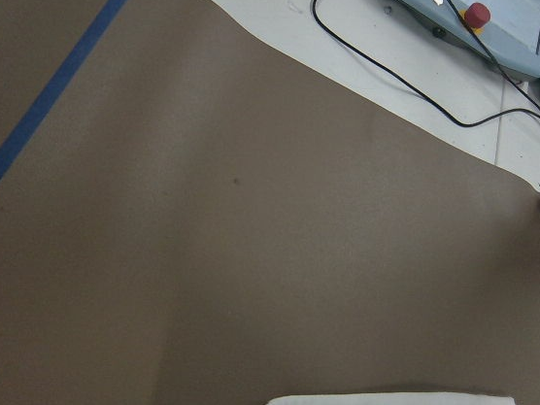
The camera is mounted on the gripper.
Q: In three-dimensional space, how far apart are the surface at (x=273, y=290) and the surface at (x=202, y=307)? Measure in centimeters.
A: 4.4cm
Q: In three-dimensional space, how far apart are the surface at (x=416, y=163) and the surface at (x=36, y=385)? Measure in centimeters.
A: 28.7cm
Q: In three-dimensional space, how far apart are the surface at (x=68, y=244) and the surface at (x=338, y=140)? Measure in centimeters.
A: 19.4cm
